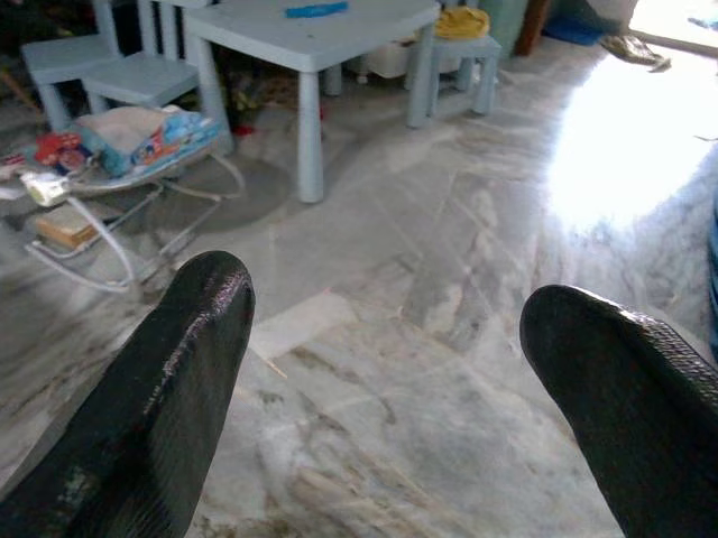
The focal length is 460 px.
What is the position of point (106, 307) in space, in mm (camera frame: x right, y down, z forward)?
(-607, 92, 1077)

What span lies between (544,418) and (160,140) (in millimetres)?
1116

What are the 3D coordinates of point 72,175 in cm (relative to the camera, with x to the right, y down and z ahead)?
(-73.7, -23.9, 115.4)

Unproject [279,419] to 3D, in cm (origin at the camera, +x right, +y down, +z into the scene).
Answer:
(-16.5, 30.4, 91.5)

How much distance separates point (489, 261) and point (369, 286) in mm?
354

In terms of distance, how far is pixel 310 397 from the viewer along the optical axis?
0.951 meters

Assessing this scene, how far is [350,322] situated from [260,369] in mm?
236

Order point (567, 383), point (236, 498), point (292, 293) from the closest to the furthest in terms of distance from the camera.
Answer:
1. point (567, 383)
2. point (236, 498)
3. point (292, 293)

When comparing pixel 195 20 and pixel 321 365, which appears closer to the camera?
pixel 321 365

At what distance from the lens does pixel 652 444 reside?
2.64 inches

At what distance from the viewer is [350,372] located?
99.7cm

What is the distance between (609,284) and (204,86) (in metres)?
1.321

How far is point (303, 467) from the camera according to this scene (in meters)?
0.857

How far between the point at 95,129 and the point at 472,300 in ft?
3.748

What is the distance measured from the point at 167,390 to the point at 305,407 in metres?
0.922

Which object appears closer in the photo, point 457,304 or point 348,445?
point 348,445

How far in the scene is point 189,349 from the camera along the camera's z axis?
6.7 centimetres

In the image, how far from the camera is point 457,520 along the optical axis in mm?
810

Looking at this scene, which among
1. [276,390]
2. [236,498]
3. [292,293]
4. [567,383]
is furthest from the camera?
[292,293]

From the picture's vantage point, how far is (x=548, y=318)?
95 millimetres

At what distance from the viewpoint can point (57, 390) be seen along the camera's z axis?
923 millimetres

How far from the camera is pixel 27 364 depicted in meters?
0.957

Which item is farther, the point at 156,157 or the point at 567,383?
the point at 156,157
